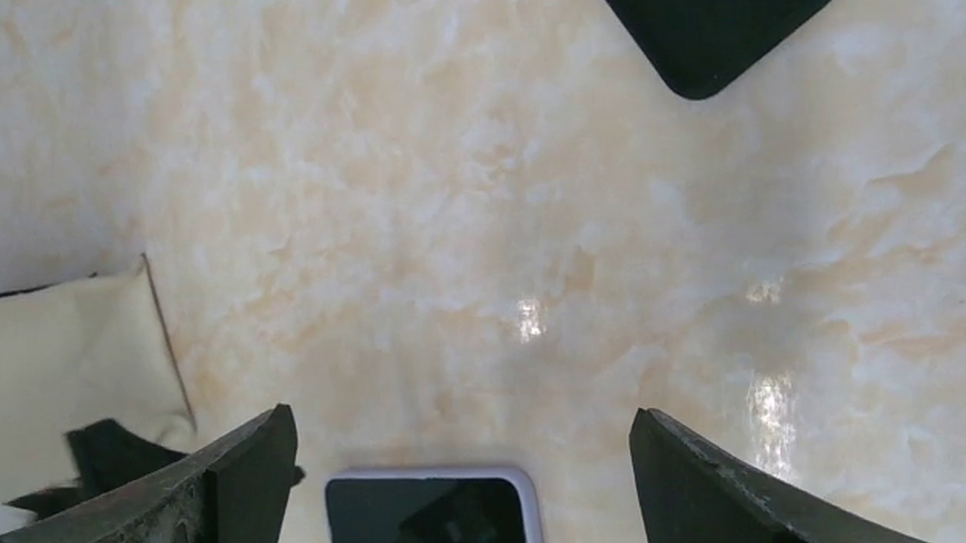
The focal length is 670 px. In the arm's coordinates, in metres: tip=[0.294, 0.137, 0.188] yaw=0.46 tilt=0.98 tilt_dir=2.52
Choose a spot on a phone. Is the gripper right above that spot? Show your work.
Phone: pixel (437, 531)
Spot straight below the gripper: (696, 360)
Error right in the picture ~ -0.141 m
Error up in the picture ~ -0.104 m
Picture right, in the arm's axes = (cos(yaw), sin(yaw)) = (cos(0.46), sin(0.46)) = (0.896, 0.444)
Picture up, in the arm's axes = (-sin(yaw), cos(yaw)) = (-0.444, 0.896)
Move = error right * picture right + error up * picture up = -0.141 * (0.896, 0.444) + (-0.104) * (-0.444, 0.896) = (-0.080, -0.156) m
New position = tip + move = (0.294, 0.137) + (-0.080, -0.156) = (0.214, -0.019) m
Length of the move = sqrt((-0.080)**2 + (-0.156)**2) = 0.175 m
Lined up (within 0.02 m)? 0.175 >= 0.02, so no
